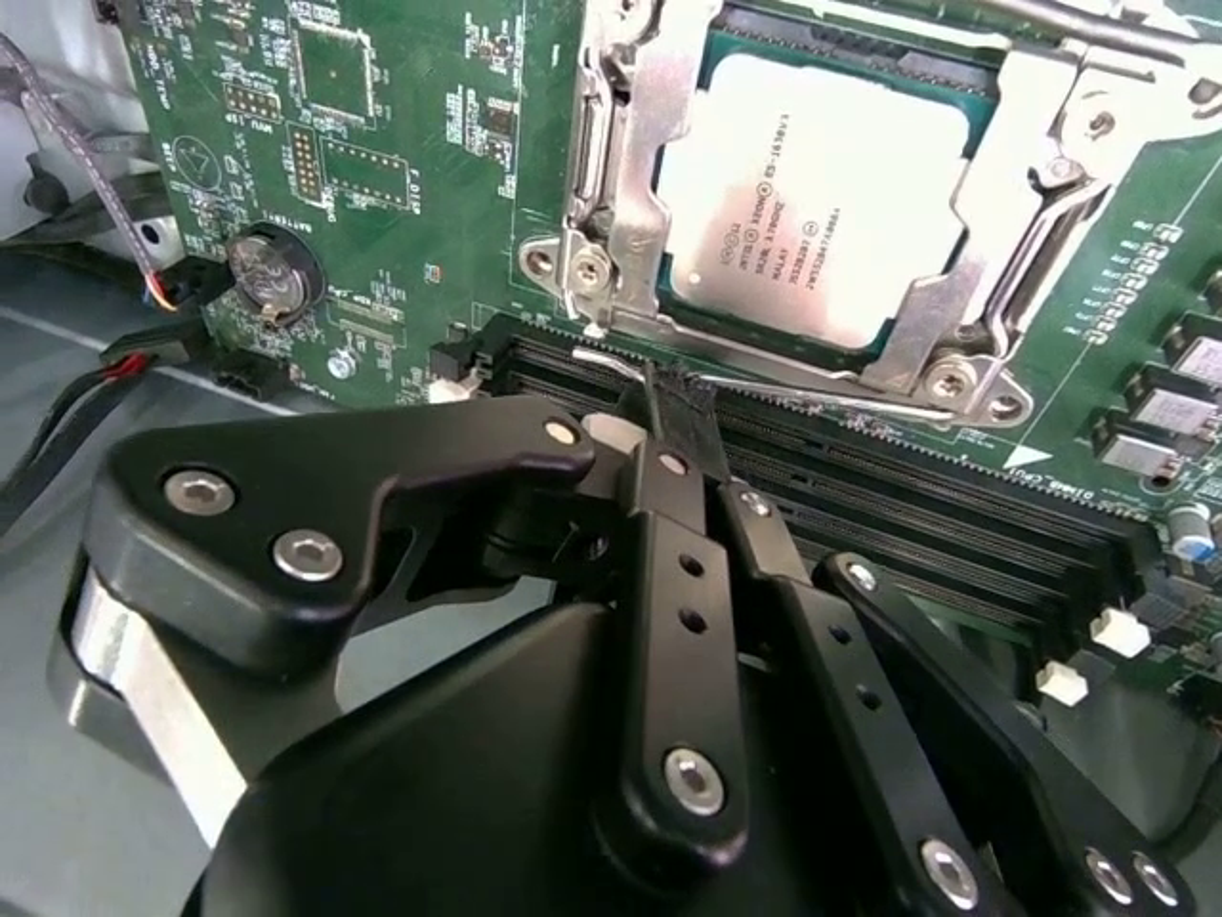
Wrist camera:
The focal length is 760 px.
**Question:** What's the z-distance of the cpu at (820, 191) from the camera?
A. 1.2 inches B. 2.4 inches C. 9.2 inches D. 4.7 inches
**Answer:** D

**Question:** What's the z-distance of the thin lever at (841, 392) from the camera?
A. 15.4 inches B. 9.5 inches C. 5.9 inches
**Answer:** C

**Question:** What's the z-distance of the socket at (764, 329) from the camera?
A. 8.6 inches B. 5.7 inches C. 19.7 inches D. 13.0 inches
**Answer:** B

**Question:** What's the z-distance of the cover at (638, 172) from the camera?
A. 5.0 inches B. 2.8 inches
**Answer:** A

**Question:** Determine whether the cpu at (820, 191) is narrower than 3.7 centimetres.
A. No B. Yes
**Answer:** A

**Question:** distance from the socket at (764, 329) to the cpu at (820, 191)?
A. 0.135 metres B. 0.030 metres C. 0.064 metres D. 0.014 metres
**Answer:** B

